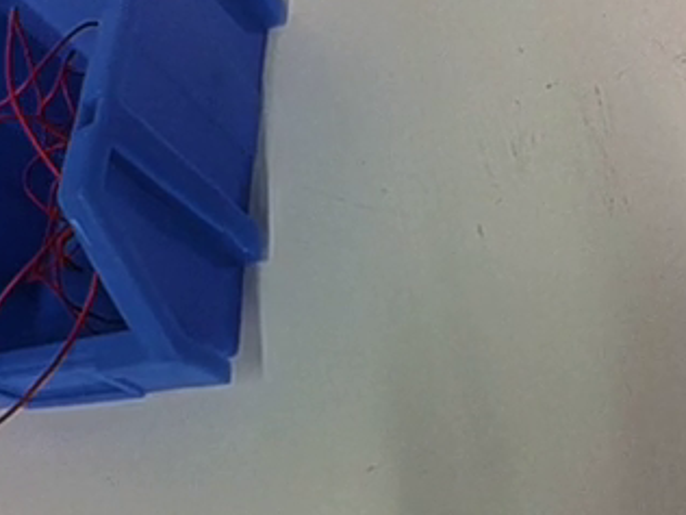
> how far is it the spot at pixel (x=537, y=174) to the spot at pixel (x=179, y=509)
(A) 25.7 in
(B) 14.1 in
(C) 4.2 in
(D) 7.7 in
D
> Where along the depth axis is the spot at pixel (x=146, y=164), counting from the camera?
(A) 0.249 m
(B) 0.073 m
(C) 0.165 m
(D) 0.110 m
A
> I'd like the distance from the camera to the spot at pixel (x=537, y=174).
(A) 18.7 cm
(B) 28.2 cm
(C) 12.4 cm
B
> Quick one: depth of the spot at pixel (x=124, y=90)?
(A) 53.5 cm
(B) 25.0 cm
B
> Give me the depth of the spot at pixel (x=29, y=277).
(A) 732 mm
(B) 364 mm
B
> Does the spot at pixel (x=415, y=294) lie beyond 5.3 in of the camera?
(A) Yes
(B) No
A
